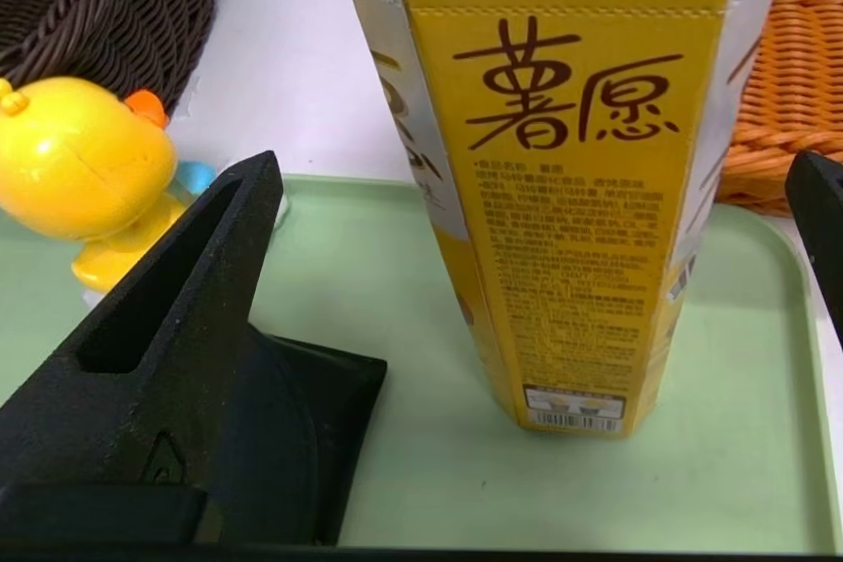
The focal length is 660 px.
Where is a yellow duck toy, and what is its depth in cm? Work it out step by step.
Position in the image: (74, 153)
Edges: (18, 220), (136, 93)
Span in the image = √((136 − 18)² + (220 − 93)²) = 173 px
Actual span ≈ 5.7 cm
Depth = focal length × actual span ÷ span in the image = 660 × 5.7 ÷ 173 = 21.7 cm
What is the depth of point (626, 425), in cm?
22.1
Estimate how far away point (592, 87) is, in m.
0.09
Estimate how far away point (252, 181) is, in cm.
10.6
